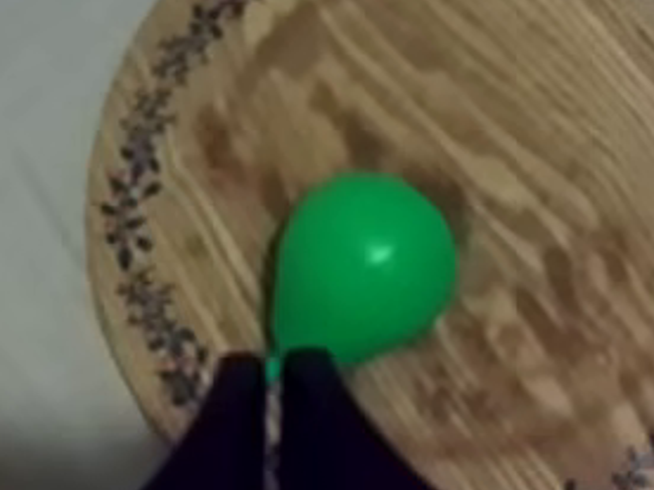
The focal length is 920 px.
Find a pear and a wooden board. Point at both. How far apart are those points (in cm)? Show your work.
Pear: at (363, 266), depth ≈ 35.2 cm
Wooden board: at (595, 126), depth ≈ 40.9 cm
Offset across the image ≈ 13.0 cm
Depth offset = 40.9 − 35.2 = 5.7 cm
Distance = √(offset across the image² + depth offset²) = √(13.0² + 5.7²) = 14.2 cm
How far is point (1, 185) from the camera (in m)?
0.439
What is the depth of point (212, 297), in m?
0.404
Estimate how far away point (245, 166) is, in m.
0.421
